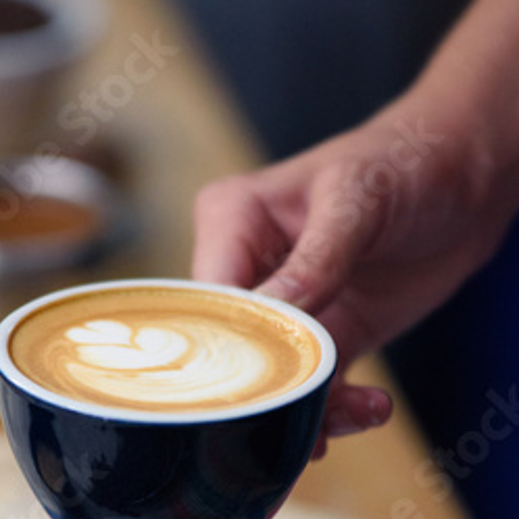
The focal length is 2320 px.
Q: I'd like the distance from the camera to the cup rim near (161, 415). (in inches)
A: Roughly 24.2 in from the viewpoint.
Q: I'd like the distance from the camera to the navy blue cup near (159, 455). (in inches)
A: Roughly 24.2 in from the viewpoint.
